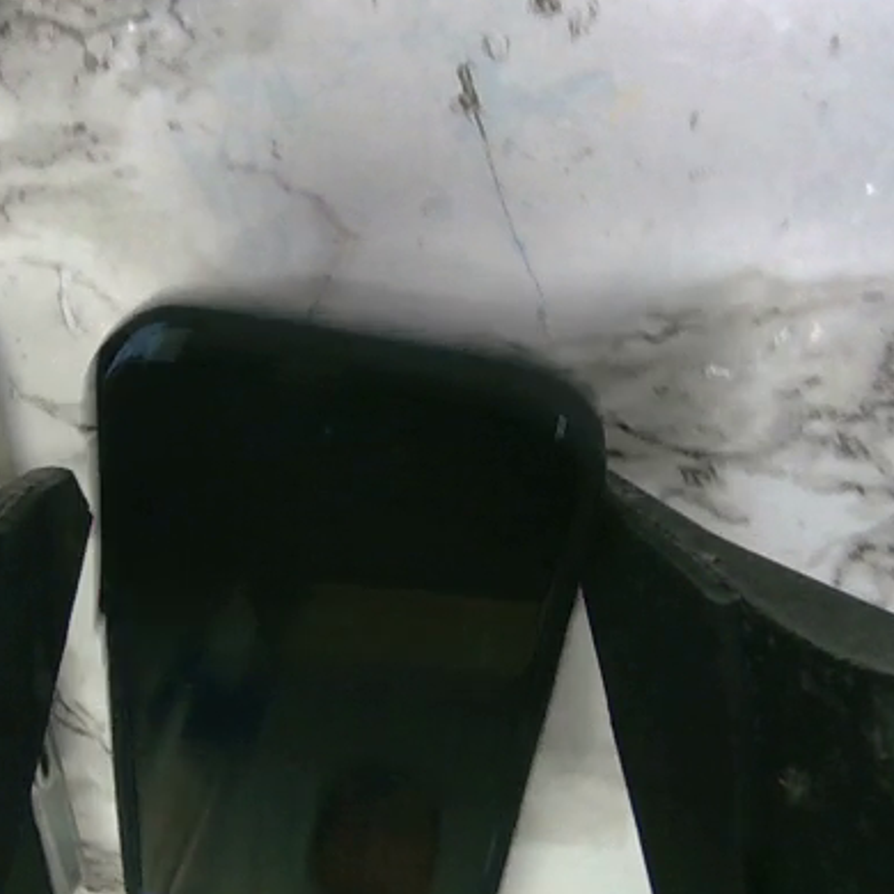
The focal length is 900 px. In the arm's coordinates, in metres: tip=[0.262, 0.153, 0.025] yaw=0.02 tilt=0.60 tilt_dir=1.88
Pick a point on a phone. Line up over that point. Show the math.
Phone: at (344, 516)
Going straight down, the gripper lands at: (324, 493)
Error right in the picture ≈ 0.004 m
Error up in the picture ≈ -0.002 m
Picture right, in the arm's axes = (cos(yaw), sin(yaw)) = (cos(0.02), sin(0.02)) = (1.000, 0.020)
Picture up, in the arm's axes = (-sin(yaw), cos(yaw)) = (-0.020, 1.000)
Move = error right × picture right + error up × picture up = 0.004 × (1.000, 0.020) + (-0.002) × (-0.020, 1.000) = (0.004, -0.002) m
Target = tip + move = (0.262, 0.153) + (0.004, -0.002) = (0.266, 0.151) m
Distance to move = √(0.004² + (-0.002)²) = 0.004 m
Lined up before moving (within 0.02 m)? 0.004 < 0.02, so yes
